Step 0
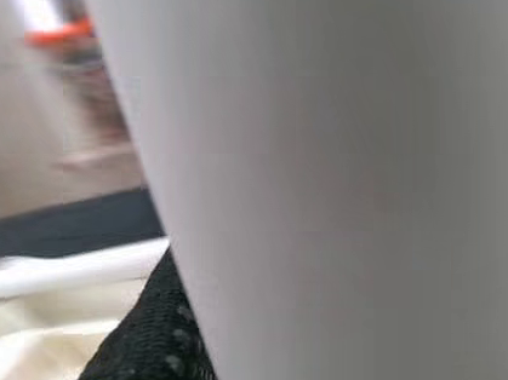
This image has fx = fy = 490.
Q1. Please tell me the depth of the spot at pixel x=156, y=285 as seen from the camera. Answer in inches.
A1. 3.0 inches

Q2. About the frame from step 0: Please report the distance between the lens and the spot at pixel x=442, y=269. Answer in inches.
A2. 2.1 inches

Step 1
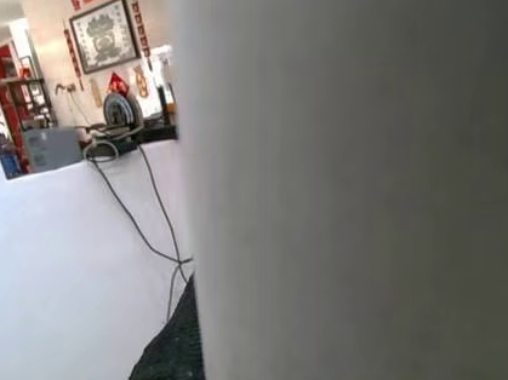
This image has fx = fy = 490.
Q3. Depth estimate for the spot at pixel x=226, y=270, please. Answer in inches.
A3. 2.4 inches

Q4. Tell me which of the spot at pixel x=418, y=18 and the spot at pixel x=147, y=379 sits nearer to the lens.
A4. the spot at pixel x=418, y=18

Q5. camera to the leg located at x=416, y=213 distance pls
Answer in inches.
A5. 2.0 inches

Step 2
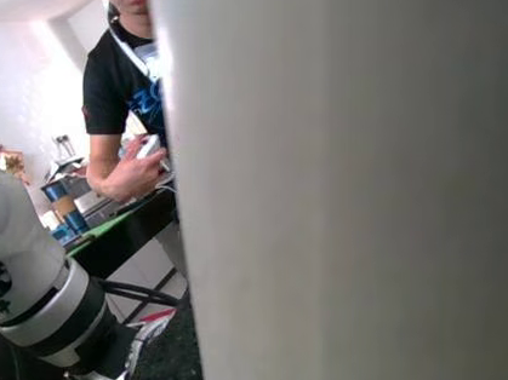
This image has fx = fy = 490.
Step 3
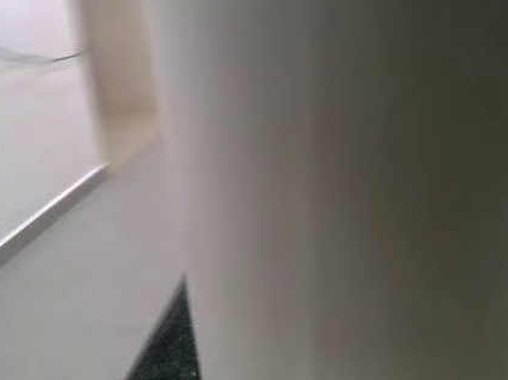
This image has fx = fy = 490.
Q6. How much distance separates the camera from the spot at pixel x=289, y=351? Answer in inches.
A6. 2.2 inches

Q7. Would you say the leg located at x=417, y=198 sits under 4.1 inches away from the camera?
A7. yes

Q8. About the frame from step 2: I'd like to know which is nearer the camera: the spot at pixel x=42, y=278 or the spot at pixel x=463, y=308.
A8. the spot at pixel x=463, y=308

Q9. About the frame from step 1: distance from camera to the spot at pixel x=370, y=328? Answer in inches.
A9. 2.1 inches

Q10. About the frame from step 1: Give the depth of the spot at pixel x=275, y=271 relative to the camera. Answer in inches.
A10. 2.2 inches

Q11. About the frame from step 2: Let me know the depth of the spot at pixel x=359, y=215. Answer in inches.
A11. 1.6 inches

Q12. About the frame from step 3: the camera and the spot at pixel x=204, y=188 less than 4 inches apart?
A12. yes

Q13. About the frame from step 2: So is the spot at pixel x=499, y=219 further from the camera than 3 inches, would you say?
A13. no

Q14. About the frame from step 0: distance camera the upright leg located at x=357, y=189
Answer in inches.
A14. 2.0 inches

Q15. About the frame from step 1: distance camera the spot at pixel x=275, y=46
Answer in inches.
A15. 2.0 inches

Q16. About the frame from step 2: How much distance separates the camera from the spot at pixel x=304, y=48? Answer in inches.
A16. 1.5 inches

